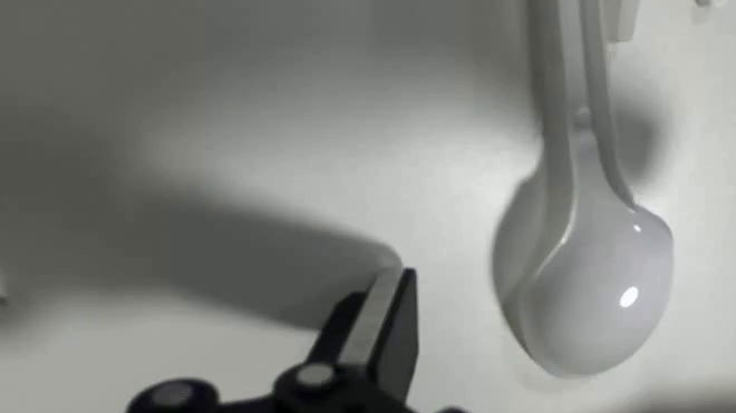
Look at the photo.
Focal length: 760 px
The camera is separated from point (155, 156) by one hundred thirty millimetres.
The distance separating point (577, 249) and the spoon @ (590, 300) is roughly sixteen millimetres.
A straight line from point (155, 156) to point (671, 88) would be one hundred four millimetres long.
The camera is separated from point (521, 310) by one hundred seventy millimetres.
